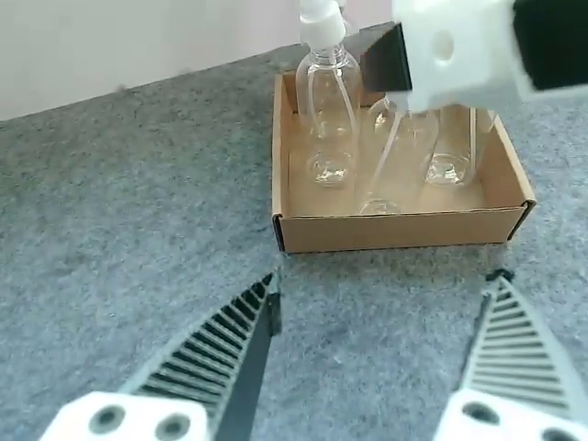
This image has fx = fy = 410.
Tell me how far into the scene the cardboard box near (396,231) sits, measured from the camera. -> 26 cm.
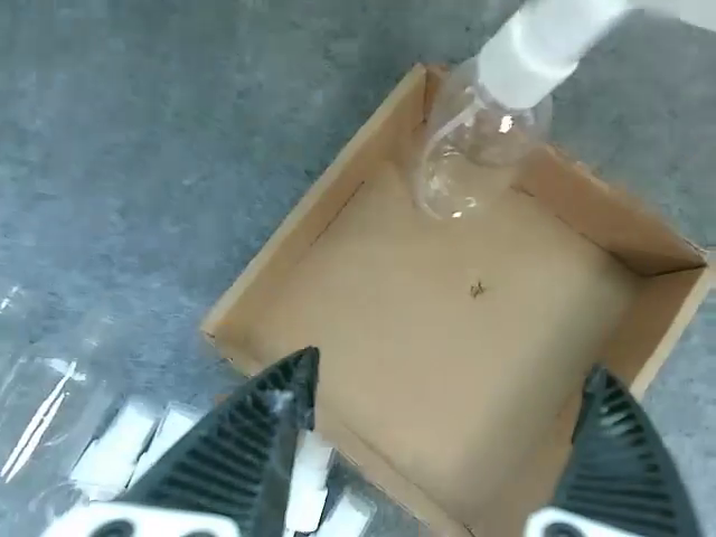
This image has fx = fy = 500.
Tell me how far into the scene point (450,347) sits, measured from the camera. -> 24 cm.
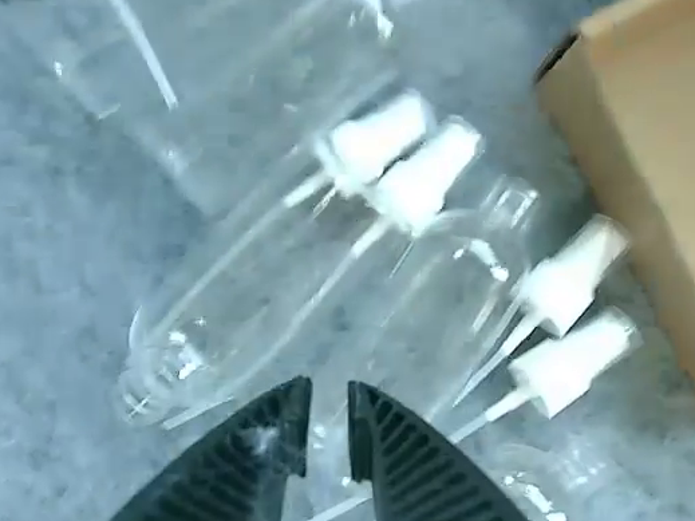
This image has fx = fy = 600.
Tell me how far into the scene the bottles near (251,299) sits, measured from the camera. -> 22 cm.
